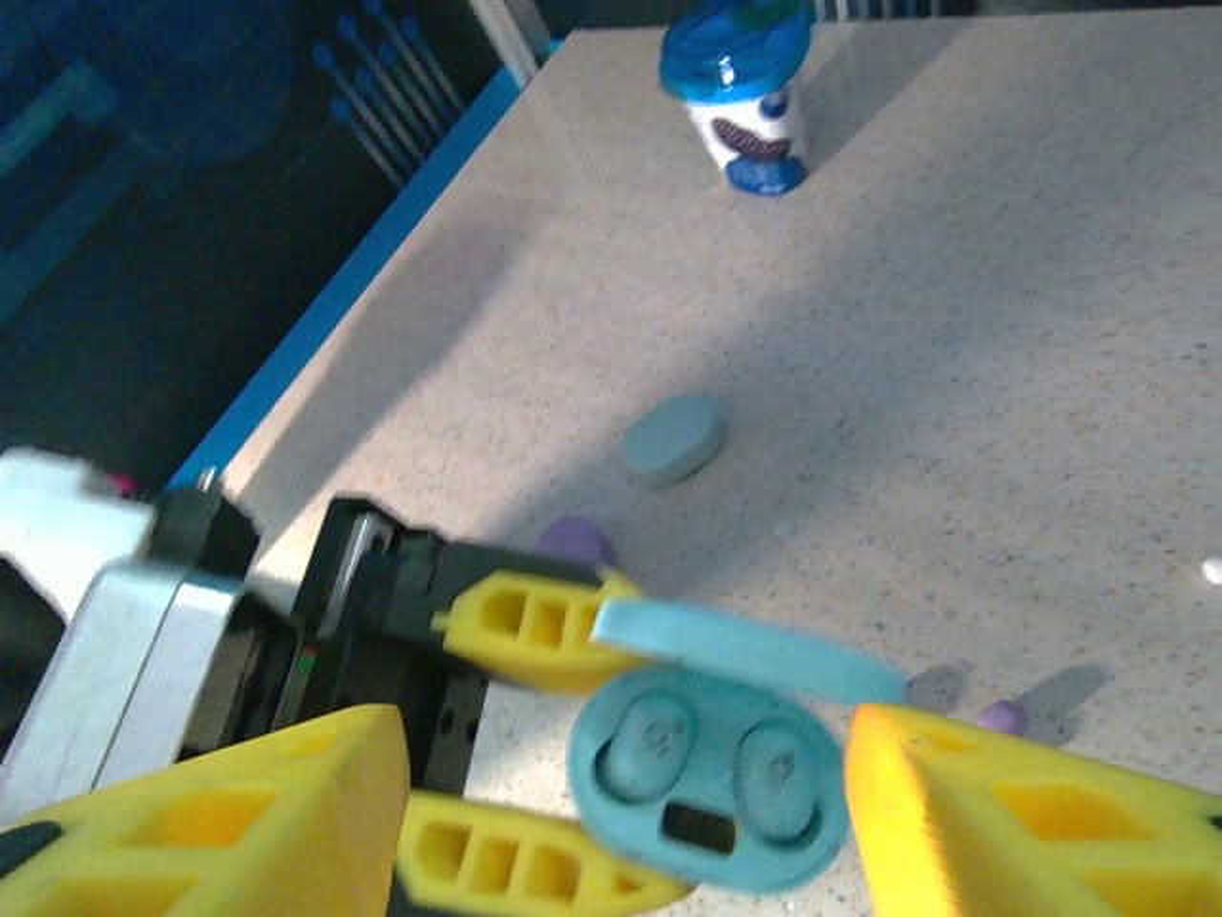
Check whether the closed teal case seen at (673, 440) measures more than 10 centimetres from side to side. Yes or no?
No.
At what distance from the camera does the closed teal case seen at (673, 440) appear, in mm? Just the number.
425
